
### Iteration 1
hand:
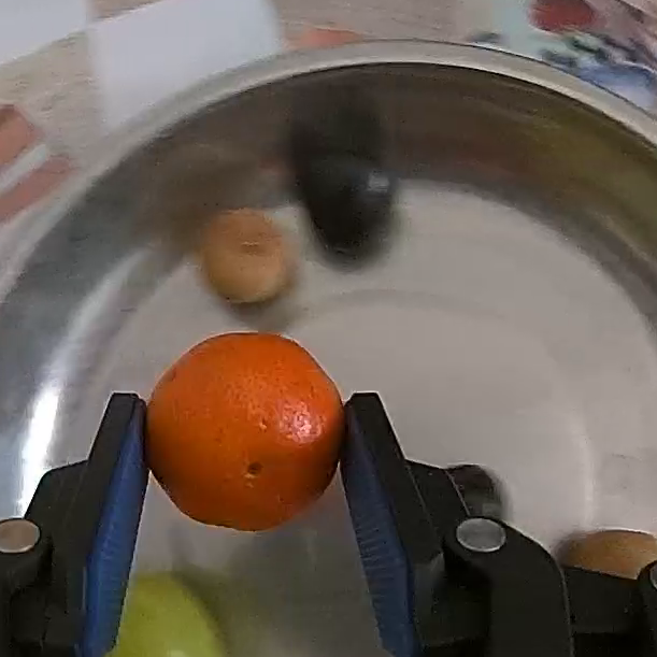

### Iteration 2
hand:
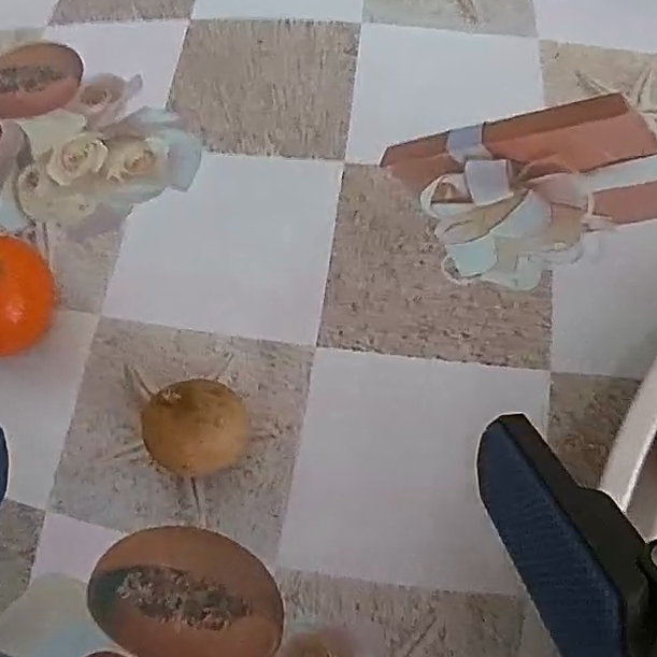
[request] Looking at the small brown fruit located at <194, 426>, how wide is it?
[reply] About 1.1in.
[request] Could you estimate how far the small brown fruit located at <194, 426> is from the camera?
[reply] About 6.1in.
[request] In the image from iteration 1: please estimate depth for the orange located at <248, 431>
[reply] Estimated at 4.2in.
